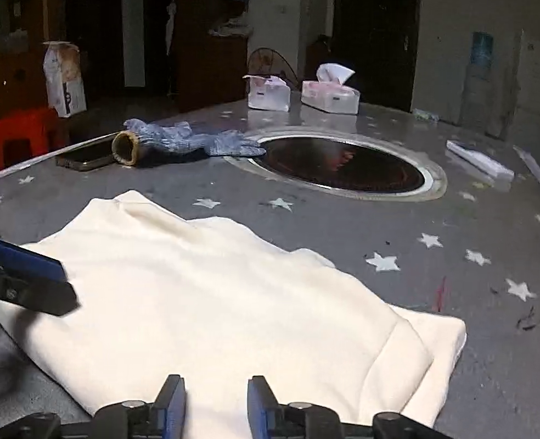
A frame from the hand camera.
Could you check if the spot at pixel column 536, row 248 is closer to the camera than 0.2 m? No
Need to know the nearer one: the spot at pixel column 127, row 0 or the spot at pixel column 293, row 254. The spot at pixel column 293, row 254
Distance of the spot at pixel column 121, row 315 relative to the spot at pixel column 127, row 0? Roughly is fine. 5.35 m
